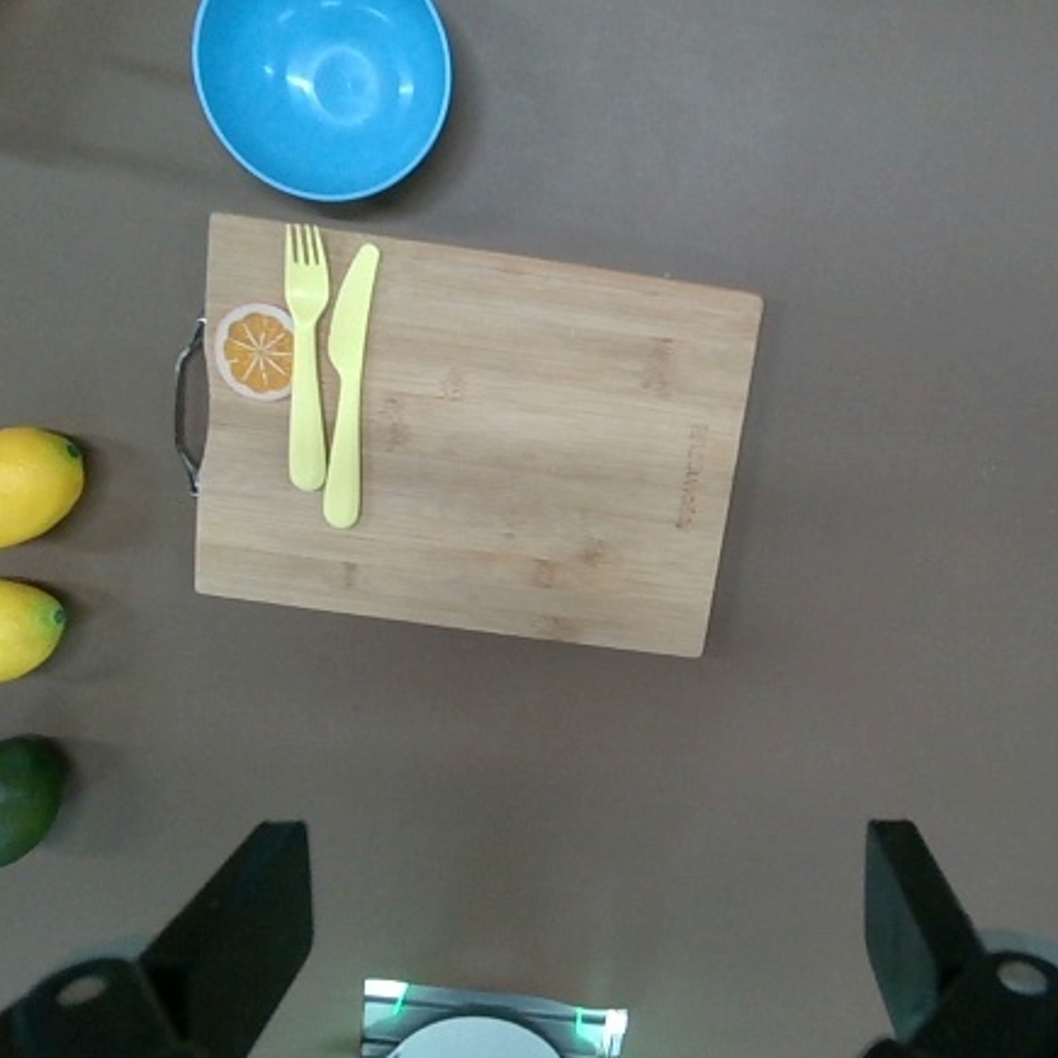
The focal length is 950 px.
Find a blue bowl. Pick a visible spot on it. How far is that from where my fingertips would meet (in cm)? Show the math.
Where the fingertips would meet: pixel (591, 841), depth ~ 16.4 cm
Blue bowl: pixel (319, 42), depth ~ 53.2 cm
Forward = object depth - fingertip depth = 53.2 - 16.4 = 36.8 cm
Right of the fingertips ~ -17.7 cm
Down from the fingertips ~ -31.4 cm
Straight-line distance = sqrt(forward**2 + right**2 + down**2) = sqrt(36.8**2 + (-17.7)**2 + (-31.4)**2) = 51.5 cm
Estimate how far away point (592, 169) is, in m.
0.567
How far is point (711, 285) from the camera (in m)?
0.584
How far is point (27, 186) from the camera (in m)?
0.555
